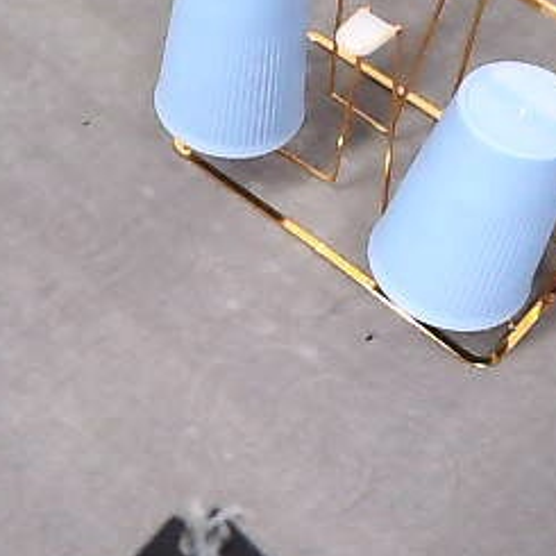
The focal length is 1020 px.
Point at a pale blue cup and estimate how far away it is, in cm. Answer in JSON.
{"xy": [232, 66], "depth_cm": 48.7}
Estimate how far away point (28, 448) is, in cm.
49.7
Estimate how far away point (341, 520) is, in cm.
48.3
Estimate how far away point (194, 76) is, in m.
0.499
